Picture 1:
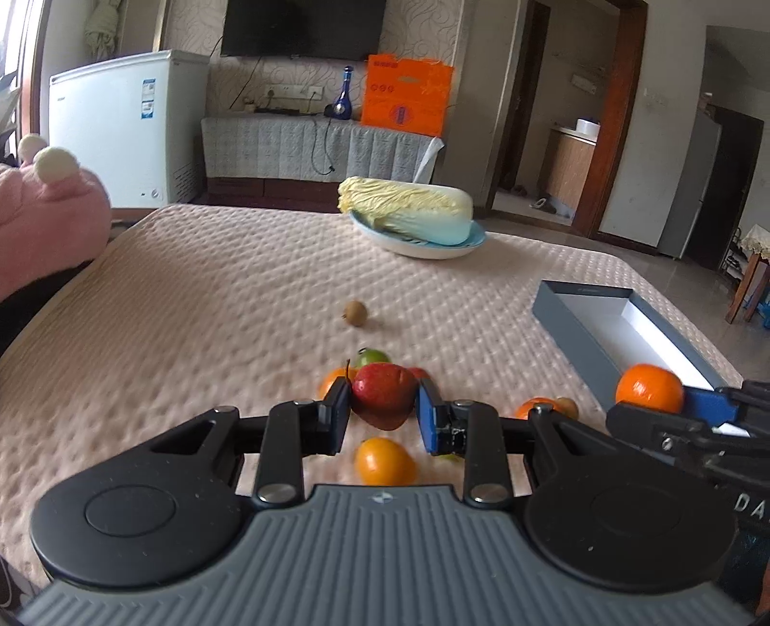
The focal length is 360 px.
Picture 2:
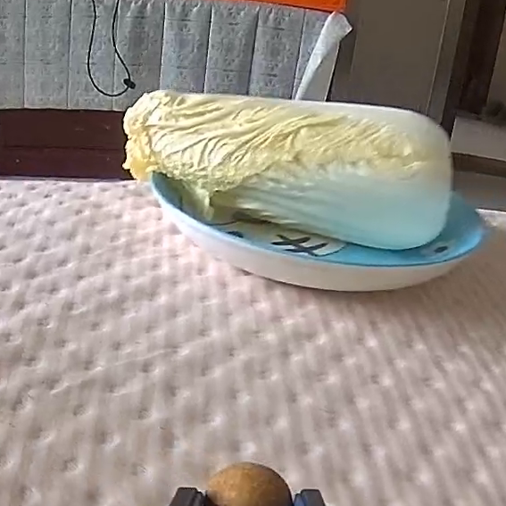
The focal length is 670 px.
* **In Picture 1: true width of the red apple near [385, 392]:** 0.027 metres.
